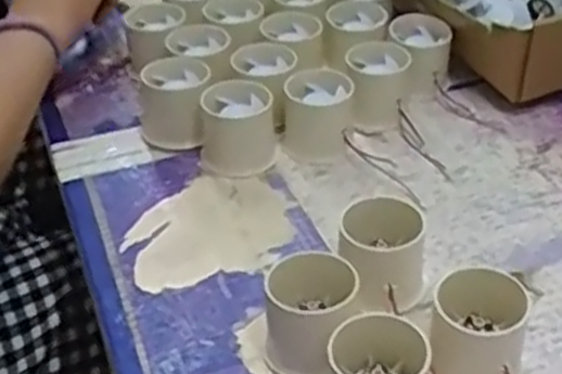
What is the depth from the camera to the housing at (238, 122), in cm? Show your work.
Edge pixels: (236, 79), (236, 177)
True size across the line of sight ≈ 7.3 cm
Size in the image = 177 − 79 = 98 px
Focal length ≈ 840 px
Depth = focal length × true size / size in the image = 840 × 7.3 / 98 = 62.6 cm
